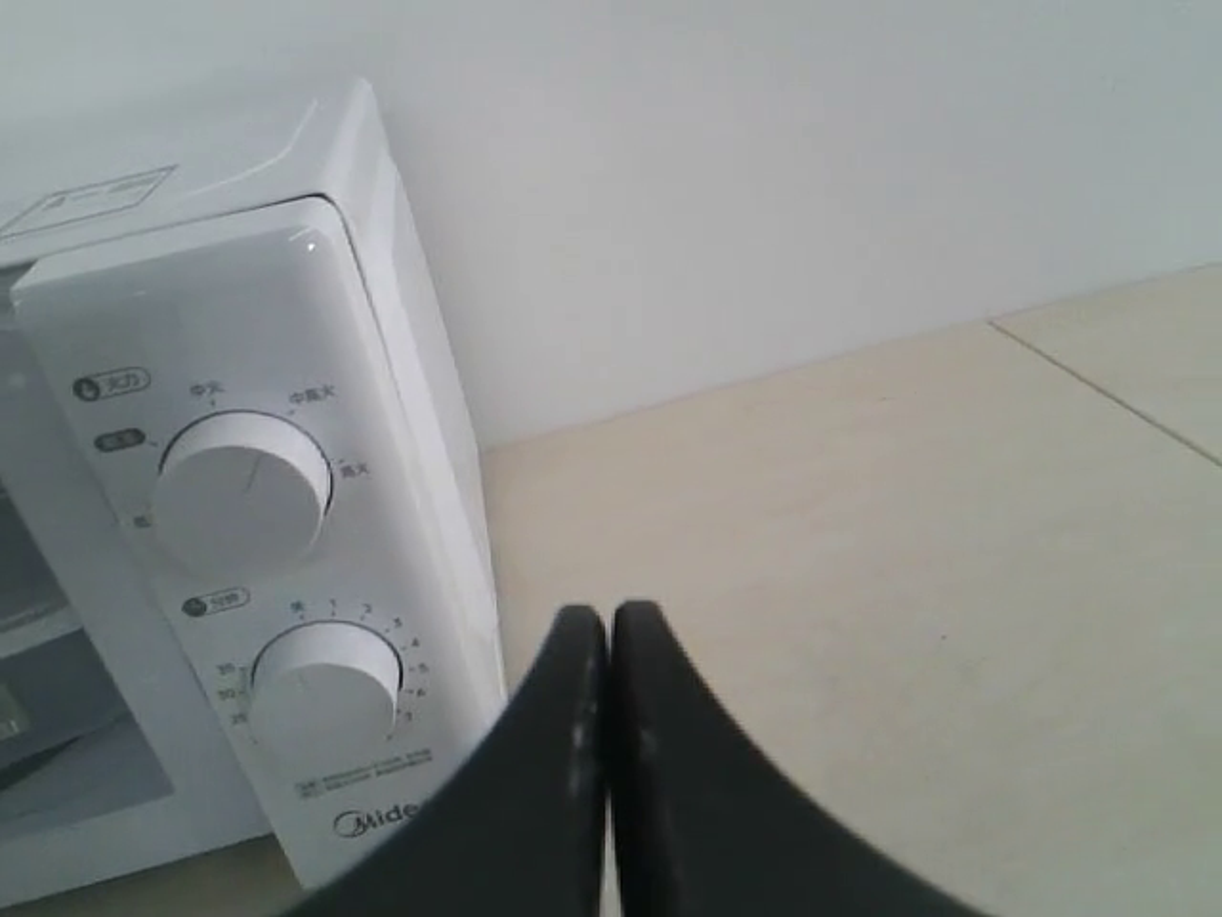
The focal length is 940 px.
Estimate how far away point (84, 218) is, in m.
0.29
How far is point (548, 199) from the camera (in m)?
0.58
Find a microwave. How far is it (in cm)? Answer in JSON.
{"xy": [252, 639], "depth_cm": 29.1}
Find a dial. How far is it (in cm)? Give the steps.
Position in the image: (243, 486)
Edges: (219, 574), (264, 416)
Apparent size = sqrt((264 - 219)**2 + (574 - 416)**2) = 164 px
Physical size ~ 4.7 cm
Distance = focal length * physical size / apparent size = 940 * 4.7 / 164 = 26.9 cm
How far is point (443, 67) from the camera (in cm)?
53.0
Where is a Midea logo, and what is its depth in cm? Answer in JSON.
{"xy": [354, 822], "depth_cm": 33.6}
